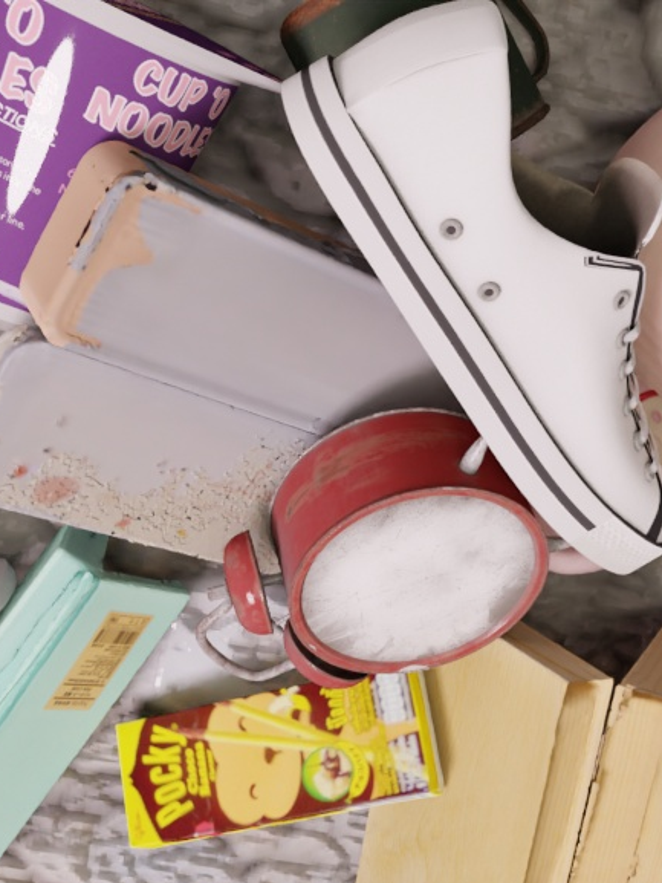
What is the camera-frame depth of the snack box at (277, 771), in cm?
65.2
